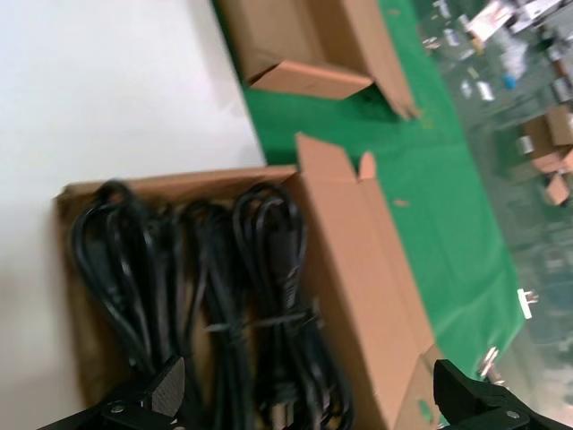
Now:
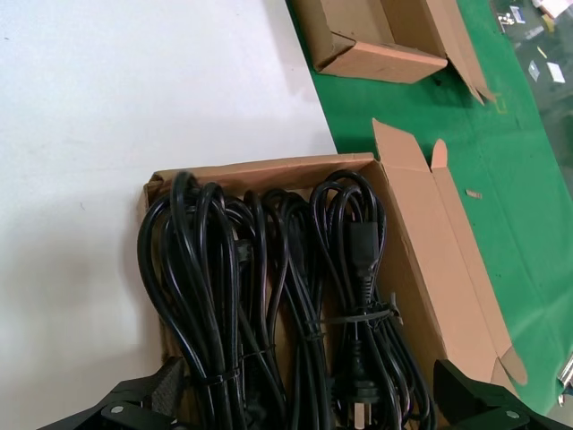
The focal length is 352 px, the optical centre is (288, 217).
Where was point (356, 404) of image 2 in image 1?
[277, 405]
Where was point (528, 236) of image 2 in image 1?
[451, 241]
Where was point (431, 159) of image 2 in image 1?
[359, 171]
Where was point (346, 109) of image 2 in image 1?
[276, 123]
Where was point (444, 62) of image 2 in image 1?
[369, 81]
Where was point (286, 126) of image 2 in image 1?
[213, 139]
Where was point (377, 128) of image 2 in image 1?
[302, 143]
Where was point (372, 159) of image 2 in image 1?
[295, 171]
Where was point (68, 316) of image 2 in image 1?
out of view
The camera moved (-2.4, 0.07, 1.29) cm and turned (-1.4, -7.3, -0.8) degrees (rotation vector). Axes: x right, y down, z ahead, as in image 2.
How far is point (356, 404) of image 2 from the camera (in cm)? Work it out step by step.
In image 1: (277, 405)
Lens distortion: small
With the camera's turn undone = (277, 405) rotated by (1.4, 7.3, 0.8) degrees = (319, 395)
Parallax in x = 319 - 356 = -37 px
Pixels from centre = 319 - 288 = 31 px
Depth = (focal length * move right - pixels from centre * move ahead) / parallax = (352 * (-2.4) - 31 * 1.29) / (-37) = (-844.8 - 39.99) / (-37) = -884.79 / (-37) = 23.9 cm
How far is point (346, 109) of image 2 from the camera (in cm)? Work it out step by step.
In image 1: (276, 123)
Lens distortion: small
With the camera's turn undone = (276, 123) rotated by (1.4, 7.3, 0.8) degrees = (322, 113)
Parallax in x = 322 - 346 = -24 px
Pixels from centre = 322 - 288 = 34 px
Depth = (focal length * move right - pixels from centre * move ahead) / parallax = (352 * (-2.4) - 34 * 1.29) / (-24) = (-844.8 - 43.86) / (-24) = -888.66 / (-24) = 37.0 cm
